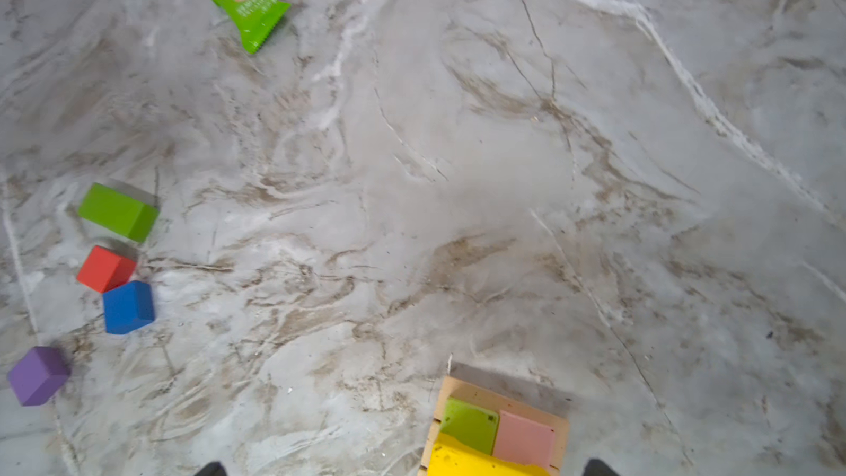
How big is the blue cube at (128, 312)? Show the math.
Physical size ≈ 3.4 cm
Opposite edges: (124, 284), (131, 330)
Apparent size = √((131 − 124)² + (330 − 284)²) = 47 px
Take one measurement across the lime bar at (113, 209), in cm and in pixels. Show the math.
Physical size ≈ 6.3 cm
Opposite edges: (85, 197), (151, 227)
Apparent size = √((151 − 85)² + (227 − 197)²) = 72 px
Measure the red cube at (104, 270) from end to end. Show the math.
Physical size ≈ 3.5 cm
Opposite edges: (85, 261), (126, 281)
Apparent size = √((126 − 85)² + (281 − 261)²) = 46 px
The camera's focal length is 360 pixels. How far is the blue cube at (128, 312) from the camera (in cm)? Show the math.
Depth = focal length × physical size ÷ apparent size = 360 × 3.4 ÷ 47 = 26.0 cm
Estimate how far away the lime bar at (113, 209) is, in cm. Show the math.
Depth = focal length × physical size ÷ apparent size = 360 × 6.3 ÷ 72 = 31.5 cm
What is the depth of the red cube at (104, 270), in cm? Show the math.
Depth = focal length × physical size ÷ apparent size = 360 × 3.5 ÷ 46 = 27.4 cm
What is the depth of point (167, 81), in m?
0.34
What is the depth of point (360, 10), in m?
0.32
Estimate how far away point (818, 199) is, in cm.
22.1
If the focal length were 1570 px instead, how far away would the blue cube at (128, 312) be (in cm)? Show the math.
Depth = focal length × physical size ÷ apparent size = 1570 × 3.4 ÷ 47 = 113.6 cm
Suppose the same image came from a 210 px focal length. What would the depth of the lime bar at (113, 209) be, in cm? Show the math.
Depth = focal length × physical size ÷ apparent size = 210 × 6.3 ÷ 72 = 18.4 cm
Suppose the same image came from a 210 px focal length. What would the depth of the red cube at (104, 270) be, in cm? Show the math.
Depth = focal length × physical size ÷ apparent size = 210 × 3.5 ÷ 46 = 16.0 cm
